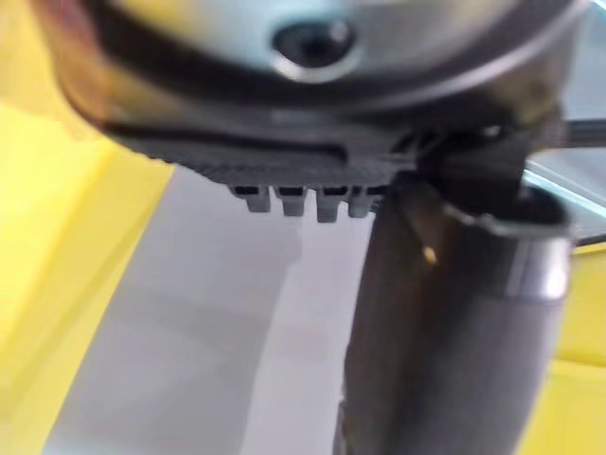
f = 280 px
closer one (the surface at (262,207), the surface at (251,27)):
surface at (251,27)
camera proximity the surface at (327,183) vs the surface at (286,127):
surface at (286,127)
the surface at (106,113) distance from lens (millimetres):
53
3D distance between the surface at (455,125) and the surface at (327,183) (millimetres):
40
